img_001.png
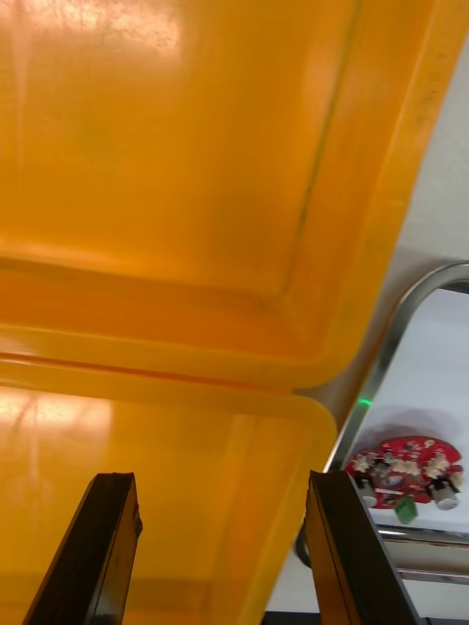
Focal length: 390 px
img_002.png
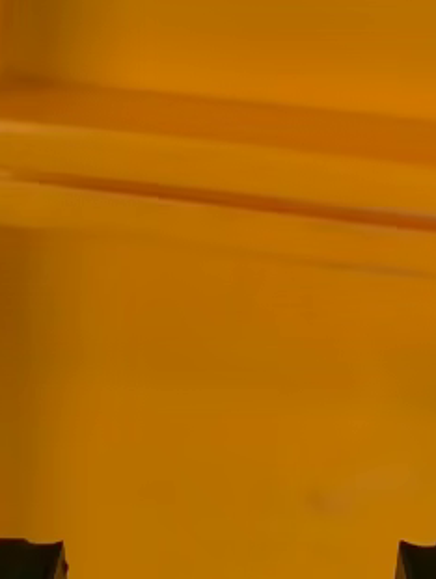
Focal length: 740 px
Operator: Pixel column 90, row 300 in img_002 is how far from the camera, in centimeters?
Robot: Roughly 31.0 cm.
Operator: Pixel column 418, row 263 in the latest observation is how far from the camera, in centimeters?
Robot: Roughly 23.0 cm.
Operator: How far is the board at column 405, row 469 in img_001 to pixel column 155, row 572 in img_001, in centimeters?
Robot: Roughly 22.3 cm.
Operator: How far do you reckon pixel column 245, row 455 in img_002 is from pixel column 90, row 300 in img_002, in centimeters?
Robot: Roughly 9.7 cm.
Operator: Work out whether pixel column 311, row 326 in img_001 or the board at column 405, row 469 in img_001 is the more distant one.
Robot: The board at column 405, row 469 in img_001.
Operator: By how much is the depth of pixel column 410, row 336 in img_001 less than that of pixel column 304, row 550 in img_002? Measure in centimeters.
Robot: 9.8 cm.
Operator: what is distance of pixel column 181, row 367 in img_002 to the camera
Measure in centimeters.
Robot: Roughly 31.9 cm.
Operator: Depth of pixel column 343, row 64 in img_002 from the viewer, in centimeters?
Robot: Roughly 26.8 cm.
